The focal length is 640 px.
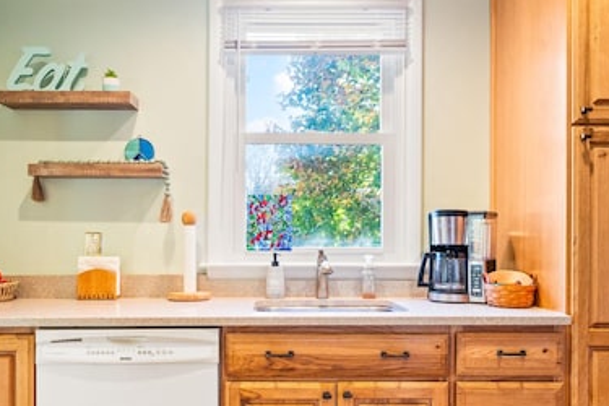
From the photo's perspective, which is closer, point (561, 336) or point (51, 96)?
point (561, 336)

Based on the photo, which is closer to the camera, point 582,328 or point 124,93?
point 582,328

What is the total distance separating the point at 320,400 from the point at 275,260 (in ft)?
2.49

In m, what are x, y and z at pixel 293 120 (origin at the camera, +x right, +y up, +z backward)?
(-0.06, 0.37, -2.98)

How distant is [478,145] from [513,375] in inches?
43.7

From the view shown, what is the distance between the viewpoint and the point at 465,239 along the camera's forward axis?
2742 mm

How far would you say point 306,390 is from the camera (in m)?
2.20

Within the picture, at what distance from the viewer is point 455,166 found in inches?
116

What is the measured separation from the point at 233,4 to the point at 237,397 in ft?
5.64

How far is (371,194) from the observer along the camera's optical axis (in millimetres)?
2989

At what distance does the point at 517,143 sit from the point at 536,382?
979 millimetres

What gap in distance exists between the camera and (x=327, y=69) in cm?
299

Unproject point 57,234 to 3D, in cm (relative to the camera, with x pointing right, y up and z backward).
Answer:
(-111, -14, -282)

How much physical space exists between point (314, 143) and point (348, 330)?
1032 mm

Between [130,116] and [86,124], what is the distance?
20 cm

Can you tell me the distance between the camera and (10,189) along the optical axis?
9.22 ft

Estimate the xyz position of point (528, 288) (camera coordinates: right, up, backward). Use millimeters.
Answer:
(850, -327, -2490)

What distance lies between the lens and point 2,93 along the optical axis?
2665 mm

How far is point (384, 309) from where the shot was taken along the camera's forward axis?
2.66 m

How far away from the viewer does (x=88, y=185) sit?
284 cm
